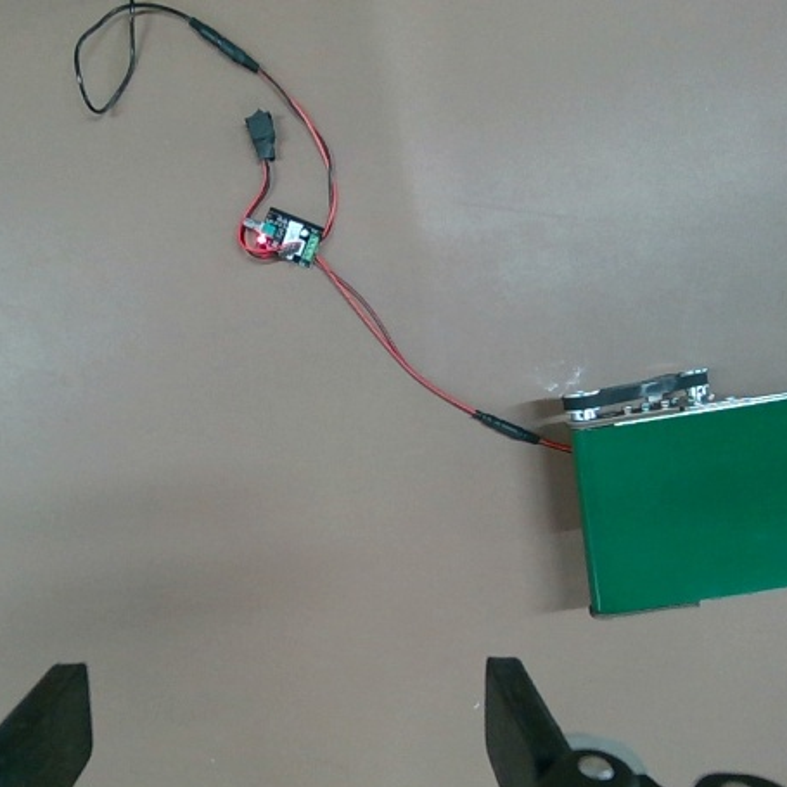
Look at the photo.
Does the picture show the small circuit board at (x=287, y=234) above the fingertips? Yes.
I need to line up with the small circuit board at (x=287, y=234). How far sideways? I'd say 2.8 centimeters to the left.
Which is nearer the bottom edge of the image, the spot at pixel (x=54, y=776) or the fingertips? The spot at pixel (x=54, y=776) is nearer the bottom of the image than the fingertips.
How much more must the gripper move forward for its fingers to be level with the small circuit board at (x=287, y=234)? 40.5 centimeters in the pointing direction.
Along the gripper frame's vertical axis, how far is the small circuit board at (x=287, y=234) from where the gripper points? Move 18.2 centimeters up.
